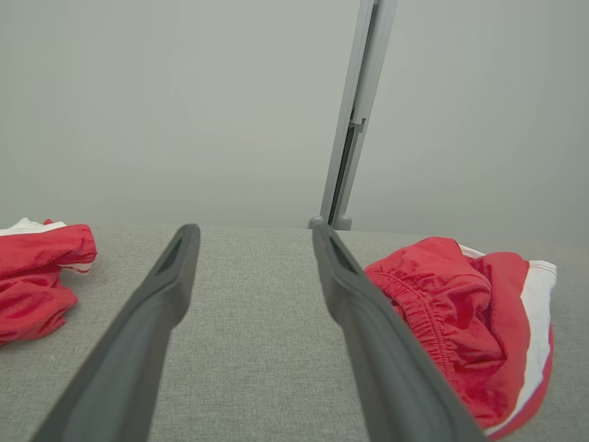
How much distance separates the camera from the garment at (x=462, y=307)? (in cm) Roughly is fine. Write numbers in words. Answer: Twenty-three centimetres
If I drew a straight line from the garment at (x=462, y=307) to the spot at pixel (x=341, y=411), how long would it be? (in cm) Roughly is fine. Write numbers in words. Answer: Twelve centimetres
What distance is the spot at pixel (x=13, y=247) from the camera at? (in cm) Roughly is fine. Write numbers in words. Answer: Twenty-four centimetres
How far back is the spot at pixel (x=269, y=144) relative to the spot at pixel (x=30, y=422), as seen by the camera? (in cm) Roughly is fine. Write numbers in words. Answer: Fifty-four centimetres
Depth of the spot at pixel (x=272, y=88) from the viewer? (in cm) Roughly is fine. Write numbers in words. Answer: Sixty-six centimetres
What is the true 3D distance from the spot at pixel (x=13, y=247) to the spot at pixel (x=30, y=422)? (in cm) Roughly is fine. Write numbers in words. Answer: Fifteen centimetres
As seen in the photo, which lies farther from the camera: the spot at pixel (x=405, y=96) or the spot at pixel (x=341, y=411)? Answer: The spot at pixel (x=405, y=96)
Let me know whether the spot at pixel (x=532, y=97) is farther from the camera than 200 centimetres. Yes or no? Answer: No
